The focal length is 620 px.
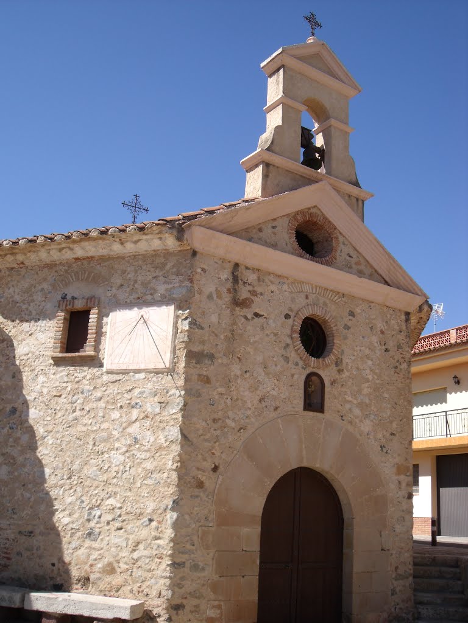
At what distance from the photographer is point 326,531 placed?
25.8 ft

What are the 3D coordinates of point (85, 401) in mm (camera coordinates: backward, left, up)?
(-7219, 1721, -1042)

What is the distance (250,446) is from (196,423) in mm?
779

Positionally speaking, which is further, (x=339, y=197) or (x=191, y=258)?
(x=339, y=197)

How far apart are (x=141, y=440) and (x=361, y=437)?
9.94 feet

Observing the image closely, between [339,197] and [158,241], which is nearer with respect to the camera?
[158,241]

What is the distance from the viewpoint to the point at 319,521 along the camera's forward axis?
7824mm

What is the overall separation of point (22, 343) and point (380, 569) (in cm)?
542

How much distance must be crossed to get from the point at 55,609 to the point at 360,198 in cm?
682

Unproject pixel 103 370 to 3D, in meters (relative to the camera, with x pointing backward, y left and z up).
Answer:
(-7.24, 1.51, -0.69)

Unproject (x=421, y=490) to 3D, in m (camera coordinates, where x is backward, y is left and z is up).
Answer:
(-18.33, -5.54, -5.28)

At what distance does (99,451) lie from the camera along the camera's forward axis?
6.98m

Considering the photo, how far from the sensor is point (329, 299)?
27.2ft

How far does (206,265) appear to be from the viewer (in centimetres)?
726

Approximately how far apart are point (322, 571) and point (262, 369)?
2.66 m

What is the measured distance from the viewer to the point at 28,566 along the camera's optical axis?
702 cm

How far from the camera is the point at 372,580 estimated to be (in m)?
7.91

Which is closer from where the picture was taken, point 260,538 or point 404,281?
point 260,538

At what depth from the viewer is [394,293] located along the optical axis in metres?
8.97

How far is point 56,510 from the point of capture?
702 cm

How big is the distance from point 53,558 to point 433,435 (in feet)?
45.3
